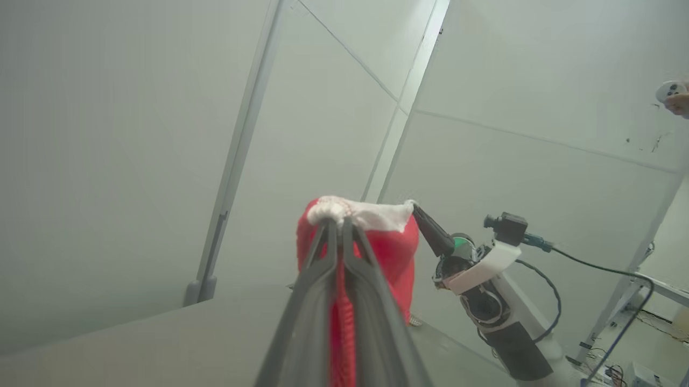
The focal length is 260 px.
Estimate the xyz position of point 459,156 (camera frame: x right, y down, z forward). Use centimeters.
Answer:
(44.0, -18.9, 100.9)

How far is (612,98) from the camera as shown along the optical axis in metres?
0.803

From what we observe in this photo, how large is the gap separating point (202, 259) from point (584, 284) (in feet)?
3.936

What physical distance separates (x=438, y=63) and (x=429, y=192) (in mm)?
511

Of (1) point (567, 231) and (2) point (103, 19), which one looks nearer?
(2) point (103, 19)

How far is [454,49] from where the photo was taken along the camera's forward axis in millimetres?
1011

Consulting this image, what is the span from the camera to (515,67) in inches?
36.56

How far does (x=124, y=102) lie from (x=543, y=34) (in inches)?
49.78

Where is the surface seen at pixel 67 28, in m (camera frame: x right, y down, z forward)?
(-0.469, -0.302, 0.414)

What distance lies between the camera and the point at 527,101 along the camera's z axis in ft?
3.003

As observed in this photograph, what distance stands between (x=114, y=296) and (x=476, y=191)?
1192 millimetres

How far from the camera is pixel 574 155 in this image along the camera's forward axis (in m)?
0.852

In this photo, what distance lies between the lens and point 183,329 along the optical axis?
21.83 inches

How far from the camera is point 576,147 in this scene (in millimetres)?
849

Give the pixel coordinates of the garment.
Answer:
[395, 253]

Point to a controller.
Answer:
(665, 91)

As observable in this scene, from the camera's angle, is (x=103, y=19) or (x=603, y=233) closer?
(x=103, y=19)

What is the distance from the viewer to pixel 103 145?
54.0 cm

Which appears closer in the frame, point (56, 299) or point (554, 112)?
point (56, 299)
